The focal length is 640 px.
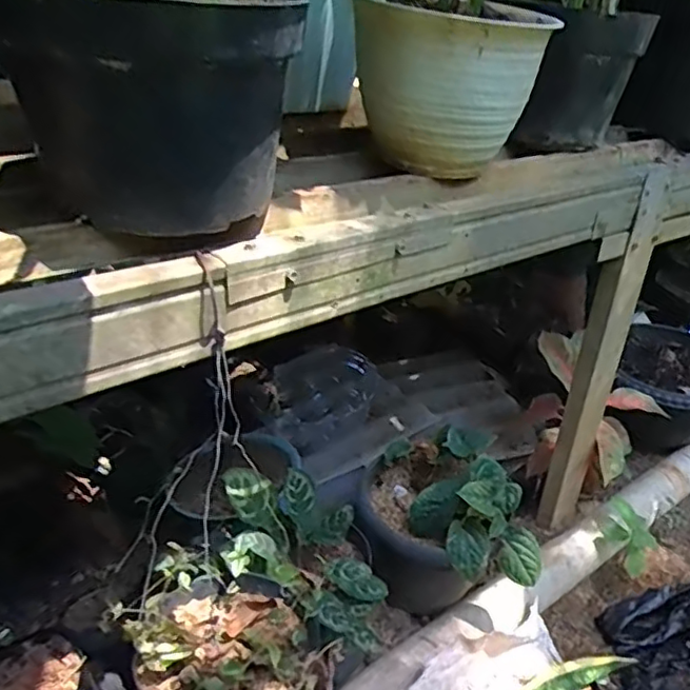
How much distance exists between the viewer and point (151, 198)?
1.671ft

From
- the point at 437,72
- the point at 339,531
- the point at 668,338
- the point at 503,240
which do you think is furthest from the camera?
the point at 668,338

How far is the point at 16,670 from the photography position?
2.313 ft

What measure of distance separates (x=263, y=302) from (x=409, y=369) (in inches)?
40.04

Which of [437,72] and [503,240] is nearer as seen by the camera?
[437,72]

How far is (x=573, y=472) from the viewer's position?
3.492 ft

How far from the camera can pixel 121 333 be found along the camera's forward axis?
47.9 cm

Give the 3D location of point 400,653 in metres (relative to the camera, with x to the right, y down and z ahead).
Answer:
(0.081, 0.442, 0.895)

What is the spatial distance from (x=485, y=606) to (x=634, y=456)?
574mm

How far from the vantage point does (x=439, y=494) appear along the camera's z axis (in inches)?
35.57

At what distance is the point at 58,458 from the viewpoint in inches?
43.95

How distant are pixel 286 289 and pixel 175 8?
21.1cm

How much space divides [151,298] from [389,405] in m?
0.912

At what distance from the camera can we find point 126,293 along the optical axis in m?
0.470

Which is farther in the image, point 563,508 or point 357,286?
point 563,508

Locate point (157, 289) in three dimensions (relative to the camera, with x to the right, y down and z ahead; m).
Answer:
(-0.131, -0.039, 0.480)

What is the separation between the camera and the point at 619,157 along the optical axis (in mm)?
856

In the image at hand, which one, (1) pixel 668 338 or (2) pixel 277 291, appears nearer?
(2) pixel 277 291

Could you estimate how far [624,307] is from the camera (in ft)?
3.008

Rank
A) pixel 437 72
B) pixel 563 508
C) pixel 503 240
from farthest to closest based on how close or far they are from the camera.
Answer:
pixel 563 508
pixel 503 240
pixel 437 72

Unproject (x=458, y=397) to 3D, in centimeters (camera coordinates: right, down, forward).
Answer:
(25.9, 12.0, 141.9)

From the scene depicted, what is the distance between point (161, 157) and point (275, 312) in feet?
0.471

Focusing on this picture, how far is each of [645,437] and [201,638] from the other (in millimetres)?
1028
